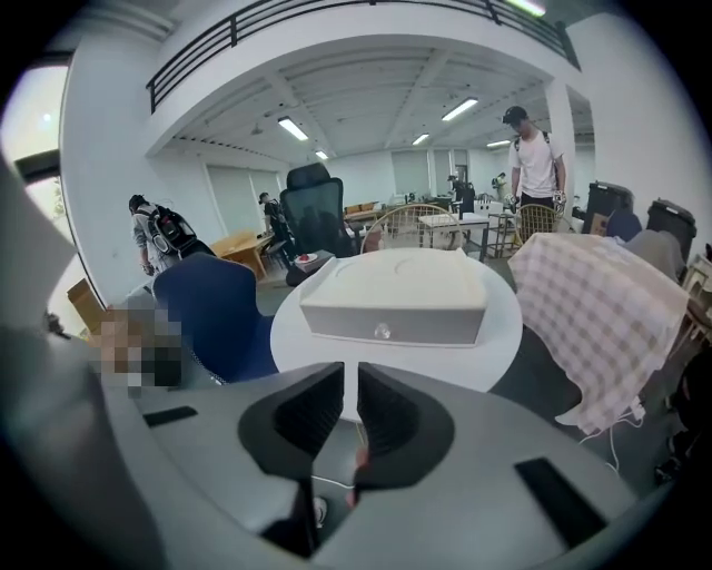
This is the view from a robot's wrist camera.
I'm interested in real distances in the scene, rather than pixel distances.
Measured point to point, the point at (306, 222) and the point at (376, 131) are 15 feet apart.
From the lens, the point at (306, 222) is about 4 feet away.
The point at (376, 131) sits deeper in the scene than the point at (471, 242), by 6 feet.
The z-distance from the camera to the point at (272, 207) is 9 feet.
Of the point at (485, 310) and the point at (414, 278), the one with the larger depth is the point at (414, 278).
